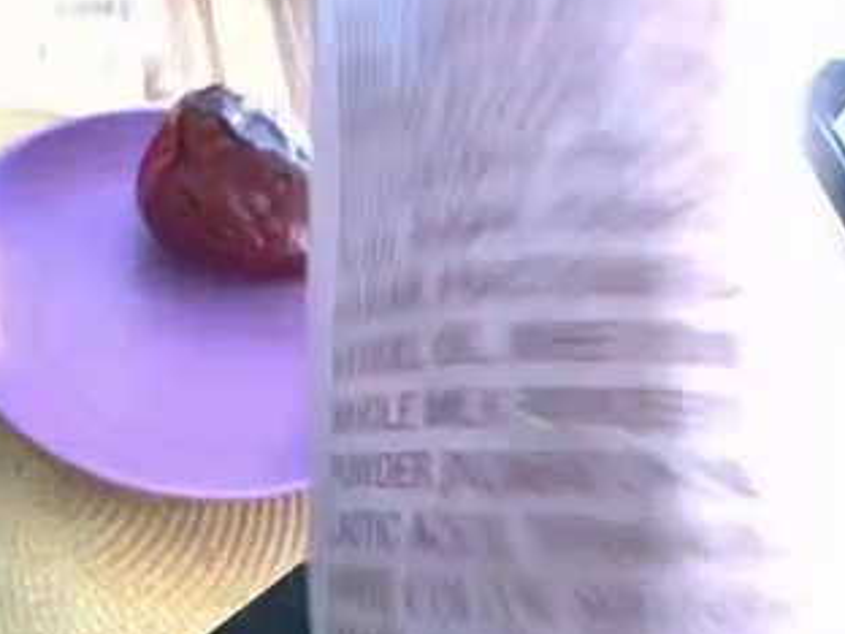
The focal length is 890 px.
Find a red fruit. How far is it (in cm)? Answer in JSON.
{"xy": [228, 180], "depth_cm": 34.2}
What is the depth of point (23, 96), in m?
0.41
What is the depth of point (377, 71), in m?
0.08
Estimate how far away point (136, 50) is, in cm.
45.4
